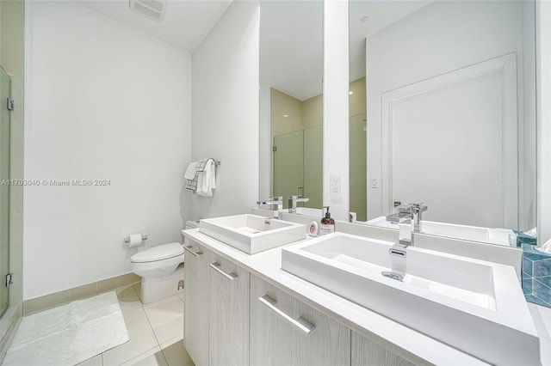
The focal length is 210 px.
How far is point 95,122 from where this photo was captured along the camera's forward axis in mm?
1942

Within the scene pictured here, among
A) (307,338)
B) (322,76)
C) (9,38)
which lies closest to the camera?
(307,338)

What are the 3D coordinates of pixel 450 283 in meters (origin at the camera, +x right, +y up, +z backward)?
(0.57, -0.33, -0.67)

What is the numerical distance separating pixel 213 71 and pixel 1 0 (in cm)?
146

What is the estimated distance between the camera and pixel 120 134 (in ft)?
6.82

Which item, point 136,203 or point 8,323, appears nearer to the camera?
point 8,323

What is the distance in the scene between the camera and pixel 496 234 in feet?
2.39

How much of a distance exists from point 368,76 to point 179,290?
2360 millimetres

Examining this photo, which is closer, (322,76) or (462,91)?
(462,91)

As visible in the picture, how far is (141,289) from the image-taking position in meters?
1.87

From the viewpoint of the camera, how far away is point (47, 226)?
174cm

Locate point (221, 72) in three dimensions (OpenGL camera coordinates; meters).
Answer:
(-0.53, 1.09, -2.02)

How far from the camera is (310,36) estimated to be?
1.32 metres

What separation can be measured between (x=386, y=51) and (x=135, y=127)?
2327mm

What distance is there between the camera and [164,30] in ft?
7.16

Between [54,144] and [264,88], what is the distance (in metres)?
1.86

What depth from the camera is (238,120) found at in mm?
1811

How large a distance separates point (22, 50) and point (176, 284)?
2.29 meters

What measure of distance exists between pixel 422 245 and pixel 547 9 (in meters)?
0.85

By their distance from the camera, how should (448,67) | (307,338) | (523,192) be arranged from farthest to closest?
(448,67), (523,192), (307,338)

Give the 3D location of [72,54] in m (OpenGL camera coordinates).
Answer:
(-1.82, 1.15, -1.84)

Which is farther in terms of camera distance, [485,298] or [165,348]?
[165,348]

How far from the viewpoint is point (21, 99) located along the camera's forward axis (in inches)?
62.9
